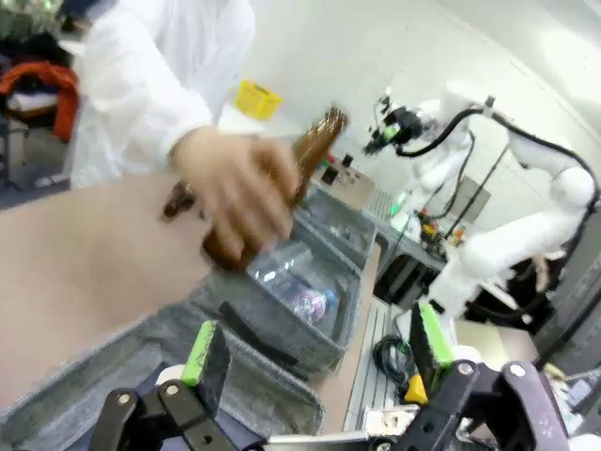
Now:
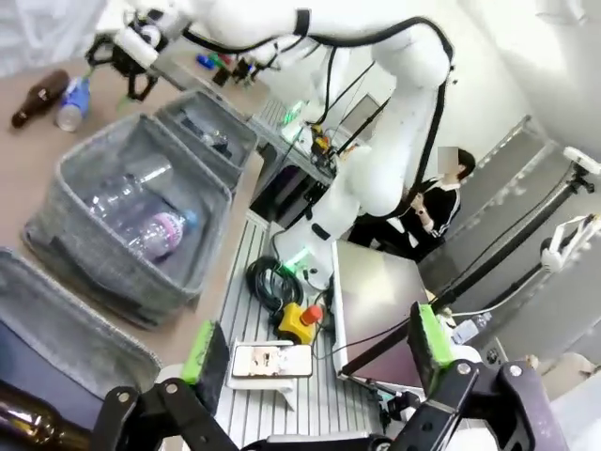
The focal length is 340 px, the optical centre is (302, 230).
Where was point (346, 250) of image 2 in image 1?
[463, 327]
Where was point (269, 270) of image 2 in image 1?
[393, 347]
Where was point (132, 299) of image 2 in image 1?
[291, 356]
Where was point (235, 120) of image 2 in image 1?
[354, 213]
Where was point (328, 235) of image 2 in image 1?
[443, 309]
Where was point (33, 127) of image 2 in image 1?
[181, 217]
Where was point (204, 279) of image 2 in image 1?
[350, 340]
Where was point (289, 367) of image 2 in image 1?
hidden
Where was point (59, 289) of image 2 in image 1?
[235, 340]
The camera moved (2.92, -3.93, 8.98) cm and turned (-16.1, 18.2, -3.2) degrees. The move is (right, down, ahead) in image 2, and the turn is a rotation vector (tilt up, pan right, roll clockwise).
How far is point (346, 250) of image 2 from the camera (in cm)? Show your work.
Match in image 1: (463, 327)
Lens distortion: too large to triangulate
Depth: about 116.3 cm
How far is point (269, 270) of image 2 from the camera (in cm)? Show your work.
Match in image 1: (393, 347)
Lens distortion: too large to triangulate
Depth: about 87.7 cm
